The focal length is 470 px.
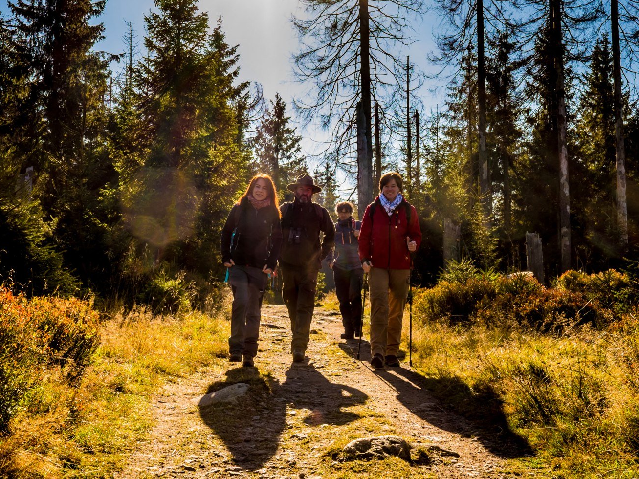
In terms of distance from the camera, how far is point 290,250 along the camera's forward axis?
6.53 m

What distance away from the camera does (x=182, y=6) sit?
13537mm

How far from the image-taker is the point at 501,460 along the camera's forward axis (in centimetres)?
347

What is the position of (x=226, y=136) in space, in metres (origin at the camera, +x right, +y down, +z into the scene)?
(-3.05, -3.39, 15.26)

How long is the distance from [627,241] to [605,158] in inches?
436

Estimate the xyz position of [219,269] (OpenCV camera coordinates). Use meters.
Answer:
(-3.12, 0.92, 14.53)

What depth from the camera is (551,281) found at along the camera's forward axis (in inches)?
502

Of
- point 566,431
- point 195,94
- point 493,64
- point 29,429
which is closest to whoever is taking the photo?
point 29,429

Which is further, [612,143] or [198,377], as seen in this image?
[612,143]

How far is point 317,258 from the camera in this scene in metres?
6.64

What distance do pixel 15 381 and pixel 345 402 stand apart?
9.75 feet

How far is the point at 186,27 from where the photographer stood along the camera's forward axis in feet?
44.8

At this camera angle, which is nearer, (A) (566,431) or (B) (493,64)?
(A) (566,431)

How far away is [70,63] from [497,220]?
23.5 meters

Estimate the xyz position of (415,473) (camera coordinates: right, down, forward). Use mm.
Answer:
(628, 1537, 3122)

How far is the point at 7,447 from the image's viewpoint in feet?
8.70

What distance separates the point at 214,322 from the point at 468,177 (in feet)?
50.5

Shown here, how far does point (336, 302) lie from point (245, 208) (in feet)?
32.1

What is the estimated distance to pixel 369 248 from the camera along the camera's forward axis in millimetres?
6472

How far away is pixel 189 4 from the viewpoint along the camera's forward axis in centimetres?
1358

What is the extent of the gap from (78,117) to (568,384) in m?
20.8

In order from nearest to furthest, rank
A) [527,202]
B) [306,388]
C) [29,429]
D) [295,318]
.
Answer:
[29,429] → [306,388] → [295,318] → [527,202]

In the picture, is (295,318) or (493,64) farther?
(493,64)
